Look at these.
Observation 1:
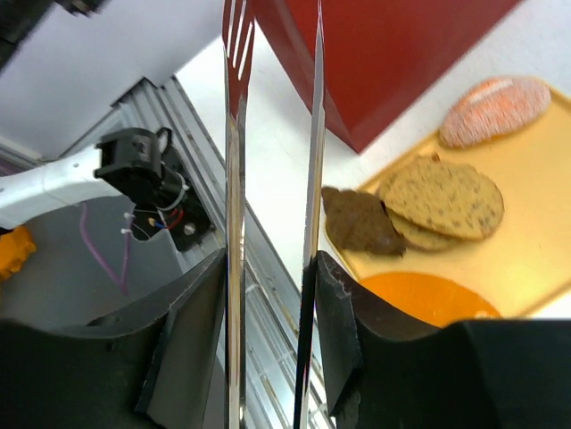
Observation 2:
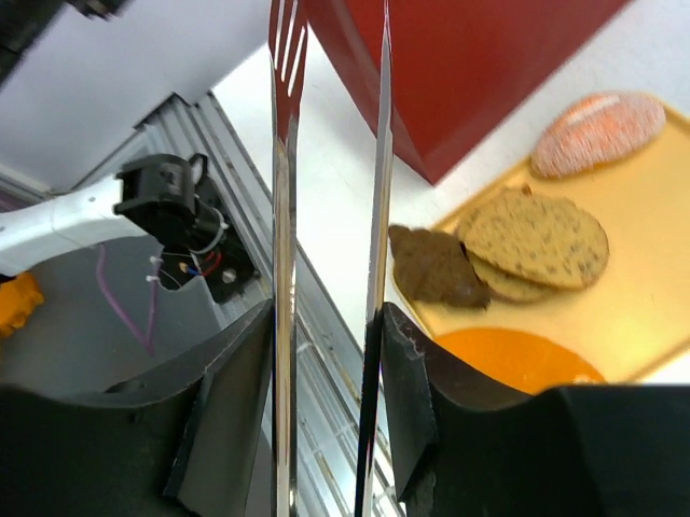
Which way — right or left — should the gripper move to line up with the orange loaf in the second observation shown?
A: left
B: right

B

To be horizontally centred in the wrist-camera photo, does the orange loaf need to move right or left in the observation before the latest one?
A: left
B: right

A

